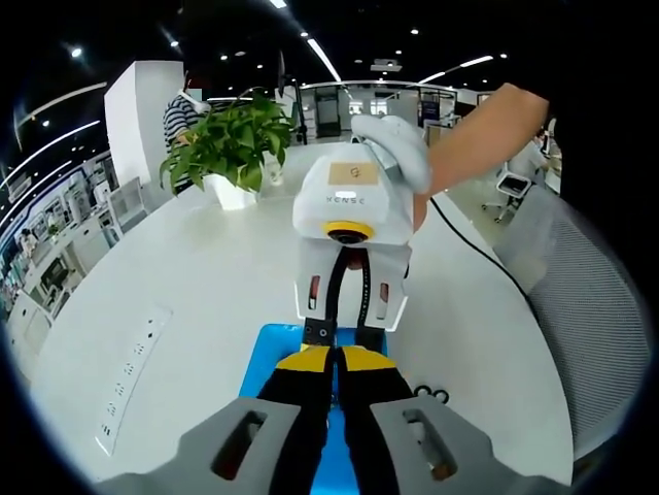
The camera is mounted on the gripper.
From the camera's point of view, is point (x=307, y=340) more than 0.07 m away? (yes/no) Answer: yes
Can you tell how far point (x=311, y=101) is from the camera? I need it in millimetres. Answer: 5095
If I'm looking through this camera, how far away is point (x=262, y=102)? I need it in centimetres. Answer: 48.8
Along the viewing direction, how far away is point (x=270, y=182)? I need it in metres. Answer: 0.791
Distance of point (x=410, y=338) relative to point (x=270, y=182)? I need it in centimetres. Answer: 74.8
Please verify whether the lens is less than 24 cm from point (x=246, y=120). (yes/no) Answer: no
